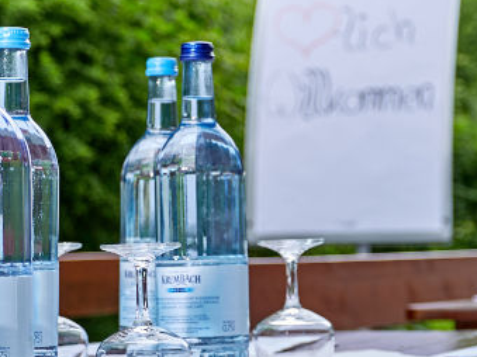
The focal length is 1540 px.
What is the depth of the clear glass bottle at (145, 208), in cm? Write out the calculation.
Edges: (159, 56), (130, 325)
Actual span ≈ 30.7 cm
Span in pixels = √((159 - 130)² + (325 - 56)²) = 271 px
Depth = focal length × actual span / span in pixels = 1540 × 30.7 / 271 = 174.5 cm
